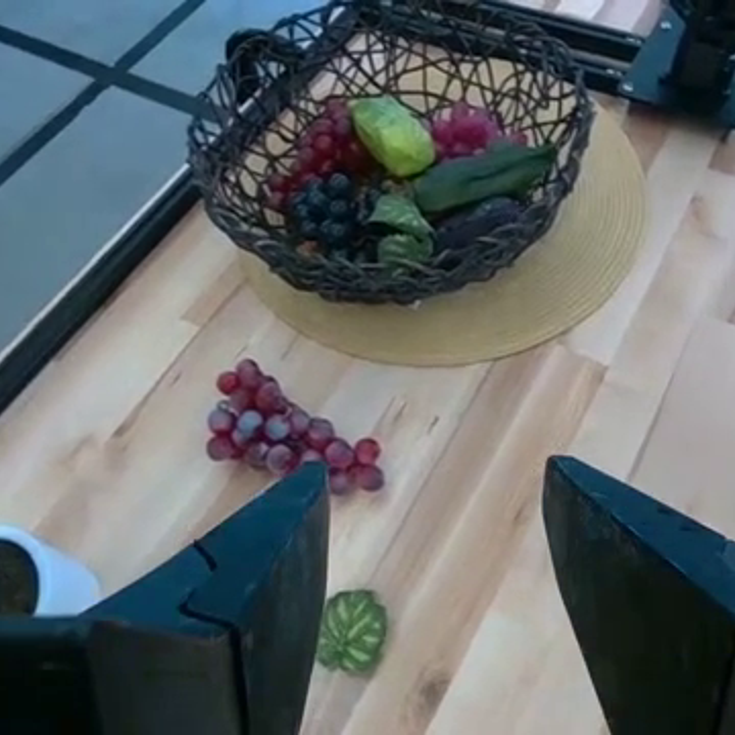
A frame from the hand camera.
Is the loose green leaf at column 352, row 631 within a radius of 19 centimeters around the gripper fingertips? Return a boolean.
False
